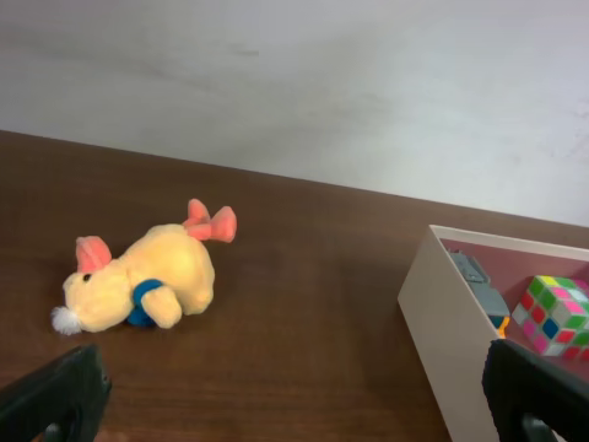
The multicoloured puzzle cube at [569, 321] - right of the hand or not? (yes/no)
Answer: yes
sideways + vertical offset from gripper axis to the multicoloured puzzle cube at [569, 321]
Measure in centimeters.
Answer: right by 24.5 cm; down by 16.6 cm
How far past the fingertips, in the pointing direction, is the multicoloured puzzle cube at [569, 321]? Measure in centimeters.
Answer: 21.2 cm
